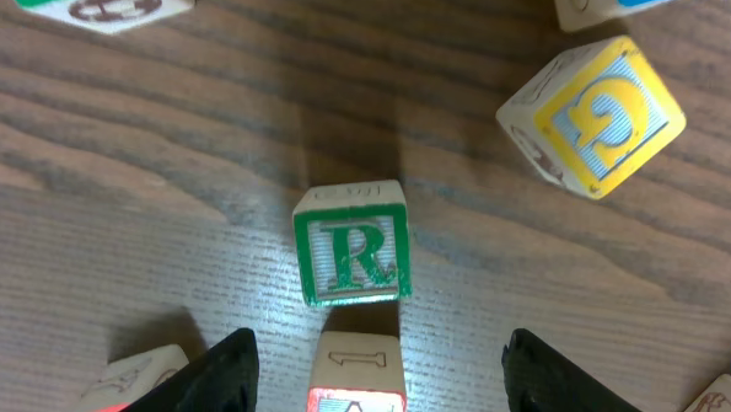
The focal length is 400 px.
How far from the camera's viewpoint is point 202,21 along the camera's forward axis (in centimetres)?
12.1

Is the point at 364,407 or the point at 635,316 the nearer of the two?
the point at 364,407

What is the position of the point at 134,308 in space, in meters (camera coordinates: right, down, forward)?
(-0.082, 0.036, 0.144)

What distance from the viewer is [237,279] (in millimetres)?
141

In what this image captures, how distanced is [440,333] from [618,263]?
0.069 m

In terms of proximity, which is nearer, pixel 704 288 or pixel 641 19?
pixel 641 19

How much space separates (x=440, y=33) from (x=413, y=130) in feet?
0.099

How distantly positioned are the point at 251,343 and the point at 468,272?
7.8cm

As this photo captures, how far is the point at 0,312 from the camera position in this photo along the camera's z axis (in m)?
0.145

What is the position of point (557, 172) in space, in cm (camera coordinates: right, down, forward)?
(5.5, -0.9, 11.2)

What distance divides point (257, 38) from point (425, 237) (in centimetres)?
8.3

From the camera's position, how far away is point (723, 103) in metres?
0.125

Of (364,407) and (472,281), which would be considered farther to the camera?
(472,281)

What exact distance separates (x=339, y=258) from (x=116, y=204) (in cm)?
8.3

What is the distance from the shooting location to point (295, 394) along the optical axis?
0.499 feet

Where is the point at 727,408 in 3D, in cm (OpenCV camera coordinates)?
(13.4, 7.5, 14.1)

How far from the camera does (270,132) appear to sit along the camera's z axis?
0.129 m

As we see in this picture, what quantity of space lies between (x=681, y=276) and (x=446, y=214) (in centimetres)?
9.0

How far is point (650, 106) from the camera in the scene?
0.317ft

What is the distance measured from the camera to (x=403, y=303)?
14.3cm

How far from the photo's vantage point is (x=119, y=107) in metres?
0.127
